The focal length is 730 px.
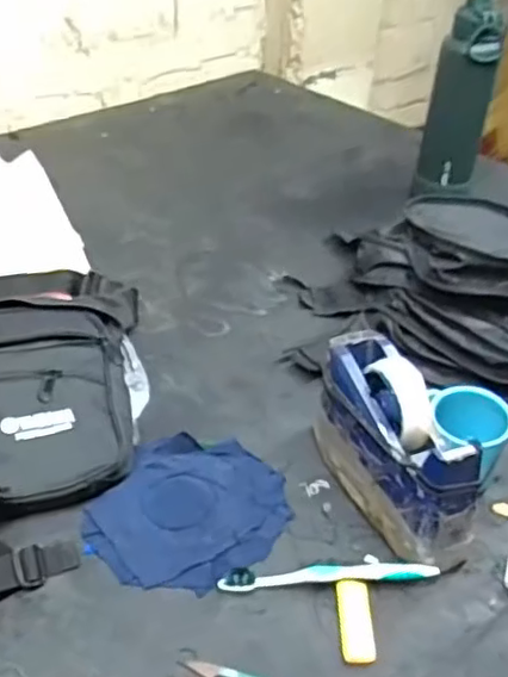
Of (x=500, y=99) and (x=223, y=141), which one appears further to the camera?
(x=500, y=99)

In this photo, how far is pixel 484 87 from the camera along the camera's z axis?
3.490 feet

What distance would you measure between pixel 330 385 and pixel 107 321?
0.261 m

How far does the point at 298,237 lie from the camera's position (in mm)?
1106

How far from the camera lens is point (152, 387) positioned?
79.2 centimetres

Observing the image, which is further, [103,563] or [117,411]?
[117,411]

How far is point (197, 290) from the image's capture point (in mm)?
954

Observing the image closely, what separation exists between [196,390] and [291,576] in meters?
0.270

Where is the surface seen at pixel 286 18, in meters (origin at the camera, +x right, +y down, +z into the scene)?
(0.071, -0.667, 1.616)

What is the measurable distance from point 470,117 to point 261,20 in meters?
0.734

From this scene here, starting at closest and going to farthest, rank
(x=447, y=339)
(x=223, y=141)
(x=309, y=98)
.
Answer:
(x=447, y=339) → (x=223, y=141) → (x=309, y=98)

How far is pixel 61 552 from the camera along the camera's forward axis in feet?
1.991

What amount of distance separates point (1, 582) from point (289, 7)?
138.6cm

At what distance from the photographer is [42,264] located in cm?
94.5

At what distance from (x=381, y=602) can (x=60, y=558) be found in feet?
0.884

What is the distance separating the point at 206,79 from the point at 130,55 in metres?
0.221

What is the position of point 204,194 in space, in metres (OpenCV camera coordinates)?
(-0.076, -0.219, 1.166)

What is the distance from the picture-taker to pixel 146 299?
3.068 ft

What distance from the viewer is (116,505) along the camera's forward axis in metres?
0.643

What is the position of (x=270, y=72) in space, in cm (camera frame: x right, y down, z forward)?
(3.8, -58.9, 170.3)

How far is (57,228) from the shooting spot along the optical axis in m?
1.010

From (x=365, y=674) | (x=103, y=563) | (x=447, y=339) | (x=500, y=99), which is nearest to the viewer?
(x=365, y=674)

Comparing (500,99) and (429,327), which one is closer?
(429,327)
